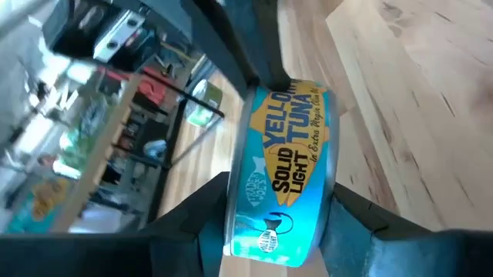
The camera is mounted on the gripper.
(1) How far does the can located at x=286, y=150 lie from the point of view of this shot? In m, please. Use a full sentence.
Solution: The scene depth at the can located at x=286, y=150 is 0.083 metres.
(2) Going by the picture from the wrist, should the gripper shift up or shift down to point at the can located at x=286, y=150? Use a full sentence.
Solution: Going by the hand-eye camera, the hand must shift toward the can located at x=286, y=150 up.
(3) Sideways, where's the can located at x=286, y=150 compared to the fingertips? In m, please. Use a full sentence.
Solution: Measured left/right from the fingertips, the can located at x=286, y=150 sits 0.003 metres to the right.
